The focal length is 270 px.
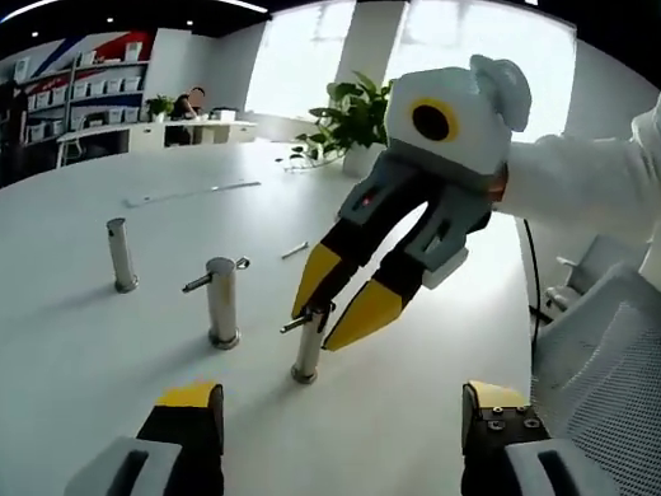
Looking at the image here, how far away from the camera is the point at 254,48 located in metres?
3.44

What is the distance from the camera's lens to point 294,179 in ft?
2.13

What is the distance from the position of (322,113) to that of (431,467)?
2.873ft

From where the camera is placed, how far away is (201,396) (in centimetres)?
8.5

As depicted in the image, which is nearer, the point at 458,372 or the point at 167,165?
the point at 458,372

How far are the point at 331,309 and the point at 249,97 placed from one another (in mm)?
4552

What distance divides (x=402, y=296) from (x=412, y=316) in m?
0.14

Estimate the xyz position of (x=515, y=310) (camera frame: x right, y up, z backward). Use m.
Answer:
(0.273, -0.088, -0.323)

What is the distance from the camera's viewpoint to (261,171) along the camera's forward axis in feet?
2.22

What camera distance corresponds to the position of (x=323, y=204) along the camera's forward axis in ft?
1.73

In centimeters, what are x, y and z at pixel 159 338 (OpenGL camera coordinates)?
(-13.0, -6.6, -16.6)

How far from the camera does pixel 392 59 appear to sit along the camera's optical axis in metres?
2.24

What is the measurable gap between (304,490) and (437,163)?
20.3 cm

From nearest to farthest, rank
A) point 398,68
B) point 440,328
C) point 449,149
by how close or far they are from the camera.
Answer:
point 449,149
point 440,328
point 398,68

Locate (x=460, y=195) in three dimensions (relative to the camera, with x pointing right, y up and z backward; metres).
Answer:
(0.080, 0.034, -0.151)

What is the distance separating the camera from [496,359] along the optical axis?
0.732 ft

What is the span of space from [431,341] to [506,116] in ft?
0.67

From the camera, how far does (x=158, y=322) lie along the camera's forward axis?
17.9 centimetres

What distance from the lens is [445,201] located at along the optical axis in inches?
6.01

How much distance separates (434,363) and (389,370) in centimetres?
4.7

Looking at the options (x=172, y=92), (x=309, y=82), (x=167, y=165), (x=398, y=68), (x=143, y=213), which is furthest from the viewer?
(x=172, y=92)

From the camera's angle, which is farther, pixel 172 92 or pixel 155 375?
pixel 172 92

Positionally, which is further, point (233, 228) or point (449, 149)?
point (233, 228)
